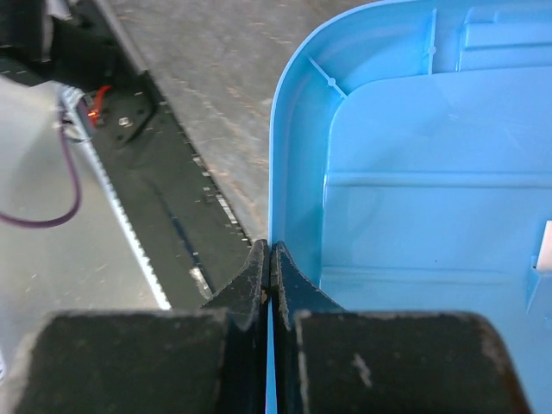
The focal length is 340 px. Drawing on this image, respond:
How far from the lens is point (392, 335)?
33 millimetres

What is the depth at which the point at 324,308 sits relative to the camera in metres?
0.078

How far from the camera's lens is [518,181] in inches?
5.11

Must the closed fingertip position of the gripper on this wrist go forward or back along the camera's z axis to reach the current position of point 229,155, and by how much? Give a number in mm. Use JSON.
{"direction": "forward", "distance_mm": 158}

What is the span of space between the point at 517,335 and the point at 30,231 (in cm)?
55.1

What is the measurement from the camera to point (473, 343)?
0.107 feet

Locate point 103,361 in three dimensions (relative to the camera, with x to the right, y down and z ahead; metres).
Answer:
(-0.016, 0.014, 0.032)

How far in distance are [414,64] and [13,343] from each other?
615mm

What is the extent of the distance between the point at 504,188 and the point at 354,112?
0.215 feet

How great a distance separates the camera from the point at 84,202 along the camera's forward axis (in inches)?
16.02

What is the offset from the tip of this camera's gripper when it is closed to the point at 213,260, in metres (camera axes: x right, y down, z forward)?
(-0.055, 0.031, 0.165)

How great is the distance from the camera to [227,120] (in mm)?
309

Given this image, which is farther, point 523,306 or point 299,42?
point 299,42

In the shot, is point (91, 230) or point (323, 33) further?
point (91, 230)

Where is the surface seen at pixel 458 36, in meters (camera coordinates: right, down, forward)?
(0.068, -0.063, 0.123)

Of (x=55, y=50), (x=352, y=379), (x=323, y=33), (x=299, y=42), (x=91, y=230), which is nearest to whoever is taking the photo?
(x=352, y=379)

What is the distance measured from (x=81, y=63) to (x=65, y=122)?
0.403 ft

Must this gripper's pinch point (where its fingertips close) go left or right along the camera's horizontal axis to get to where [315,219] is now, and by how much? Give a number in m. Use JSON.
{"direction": "right", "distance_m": 0.019}

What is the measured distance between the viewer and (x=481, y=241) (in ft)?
0.446

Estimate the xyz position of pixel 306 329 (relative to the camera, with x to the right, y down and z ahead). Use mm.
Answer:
(3, 12, 34)

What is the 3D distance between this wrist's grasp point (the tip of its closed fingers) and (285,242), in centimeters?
0.9

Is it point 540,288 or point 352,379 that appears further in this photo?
point 540,288

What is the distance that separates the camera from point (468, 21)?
12.1 cm

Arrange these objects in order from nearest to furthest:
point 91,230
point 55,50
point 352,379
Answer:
1. point 352,379
2. point 55,50
3. point 91,230

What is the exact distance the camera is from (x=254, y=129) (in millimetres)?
295

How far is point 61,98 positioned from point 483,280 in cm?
49.9

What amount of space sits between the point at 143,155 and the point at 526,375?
0.352 m
